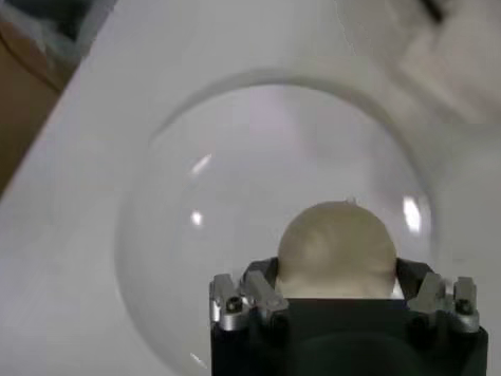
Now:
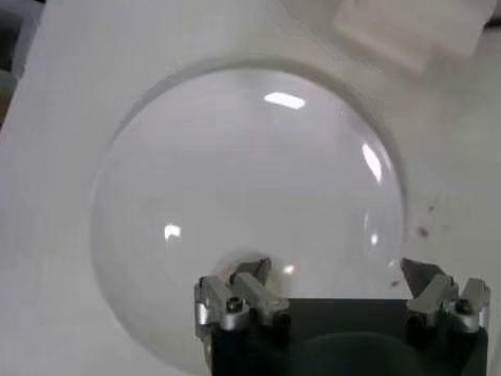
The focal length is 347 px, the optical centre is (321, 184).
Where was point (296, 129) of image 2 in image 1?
[337, 156]
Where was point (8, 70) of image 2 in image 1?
[74, 42]
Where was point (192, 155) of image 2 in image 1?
[229, 163]
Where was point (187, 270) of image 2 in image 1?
[201, 276]
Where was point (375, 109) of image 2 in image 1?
[421, 149]
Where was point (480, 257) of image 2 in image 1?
out of view
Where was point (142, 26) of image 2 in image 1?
[206, 29]
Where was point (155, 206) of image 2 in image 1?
[183, 207]
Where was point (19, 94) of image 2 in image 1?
[79, 75]
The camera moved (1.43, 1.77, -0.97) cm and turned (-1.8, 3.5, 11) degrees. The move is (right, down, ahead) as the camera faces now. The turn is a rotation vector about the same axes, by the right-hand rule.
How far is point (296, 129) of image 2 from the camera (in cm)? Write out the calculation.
In image 1: (337, 156)
Lens distortion: small
Without the rotation = (337, 156) rotated by (1.8, -3.5, -11) degrees = (309, 145)
Disparity in y = 145 - 129 = 16 px
Pixels from centre = 145 - 184 = -39 px
Depth = (focal length × move down - pixels from centre × move ahead) / disparity = (347 × 1.77 - (-39) × (-0.97)) / 16 = (614.19 - 37.83) / 16 = 576.36 / 16 = 36.0 cm
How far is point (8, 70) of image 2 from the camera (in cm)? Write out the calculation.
In image 1: (74, 42)
Lens distortion: small
Without the rotation = (74, 42) rotated by (1.8, -3.5, -11) degrees = (12, 77)
Disparity in y = 77 - 70 = 7 px, too small to triangulate
Depth ≈ 75.8 cm
